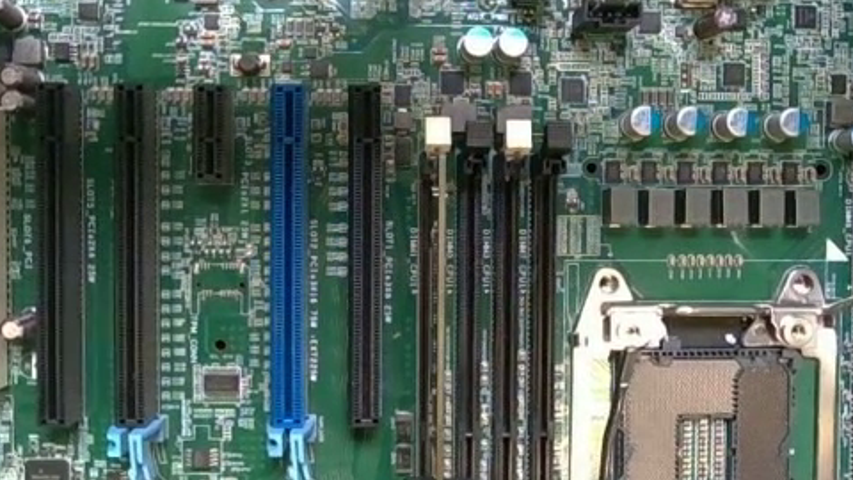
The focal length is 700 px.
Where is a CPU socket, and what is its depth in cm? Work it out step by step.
Pixel: (706, 441)
Endpoints: (615, 452), (786, 454)
Size in the image = √((786 - 615)² + (454 - 452)²) = 171 px
Actual size ≈ 4.9 cm
Distance = focal length × actual size / size in the image = 700 × 4.9 / 171 = 20.1 cm
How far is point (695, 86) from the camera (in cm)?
19.6
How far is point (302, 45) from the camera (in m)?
0.192
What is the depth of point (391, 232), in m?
0.193
